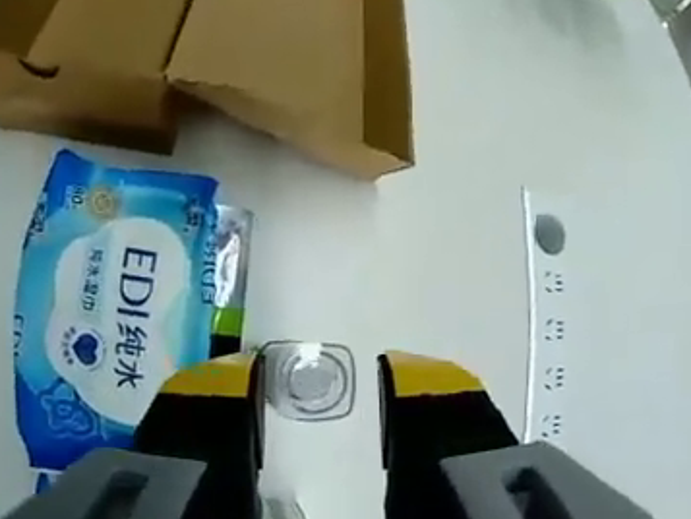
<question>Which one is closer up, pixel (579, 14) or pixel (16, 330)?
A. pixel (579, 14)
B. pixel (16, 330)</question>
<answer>B</answer>
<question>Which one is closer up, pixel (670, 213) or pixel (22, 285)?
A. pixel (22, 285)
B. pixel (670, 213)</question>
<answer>A</answer>
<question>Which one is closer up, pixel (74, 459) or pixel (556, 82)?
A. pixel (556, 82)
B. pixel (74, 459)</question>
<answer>B</answer>
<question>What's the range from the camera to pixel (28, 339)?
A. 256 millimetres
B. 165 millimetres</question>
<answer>B</answer>
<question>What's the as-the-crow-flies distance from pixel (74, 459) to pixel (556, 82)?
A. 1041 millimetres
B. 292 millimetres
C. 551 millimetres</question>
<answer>C</answer>
